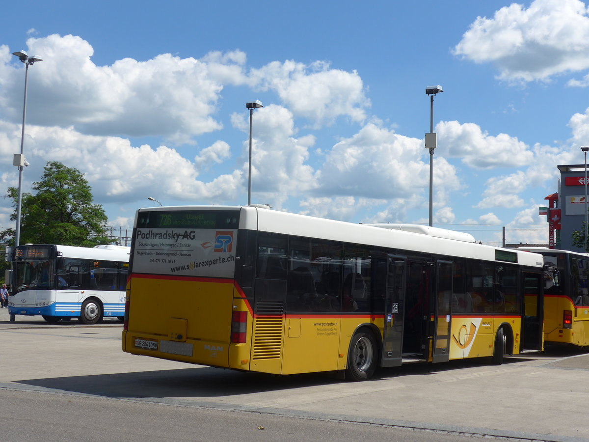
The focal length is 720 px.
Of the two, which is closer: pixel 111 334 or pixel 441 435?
pixel 441 435

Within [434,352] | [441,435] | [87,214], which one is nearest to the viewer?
[441,435]

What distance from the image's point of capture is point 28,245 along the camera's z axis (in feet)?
94.0

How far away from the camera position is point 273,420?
851 cm

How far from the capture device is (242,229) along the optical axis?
1030cm

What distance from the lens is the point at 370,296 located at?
41.5 ft

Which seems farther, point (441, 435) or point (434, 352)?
point (434, 352)

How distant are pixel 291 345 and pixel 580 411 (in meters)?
4.17

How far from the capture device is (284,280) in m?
10.8

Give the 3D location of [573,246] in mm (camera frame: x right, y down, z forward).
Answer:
(21378, 1940, 54938)

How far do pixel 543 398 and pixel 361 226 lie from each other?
406 cm

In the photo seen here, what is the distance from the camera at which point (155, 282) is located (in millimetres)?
11219

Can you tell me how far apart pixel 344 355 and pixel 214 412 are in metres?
3.66

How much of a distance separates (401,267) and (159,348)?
16.1 ft

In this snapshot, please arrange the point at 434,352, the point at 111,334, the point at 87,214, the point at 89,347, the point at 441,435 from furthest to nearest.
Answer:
1. the point at 87,214
2. the point at 111,334
3. the point at 89,347
4. the point at 434,352
5. the point at 441,435

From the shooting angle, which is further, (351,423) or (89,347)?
(89,347)

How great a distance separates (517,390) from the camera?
11859 millimetres

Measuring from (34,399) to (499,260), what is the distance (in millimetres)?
11200

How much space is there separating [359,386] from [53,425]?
5.66 m

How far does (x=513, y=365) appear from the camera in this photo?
1677cm

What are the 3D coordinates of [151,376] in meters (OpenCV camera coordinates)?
(-2.49, 2.71, 12.47)

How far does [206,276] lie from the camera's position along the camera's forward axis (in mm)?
10570

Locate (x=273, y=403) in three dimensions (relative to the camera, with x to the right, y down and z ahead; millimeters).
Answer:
(-285, 2494, 9789)
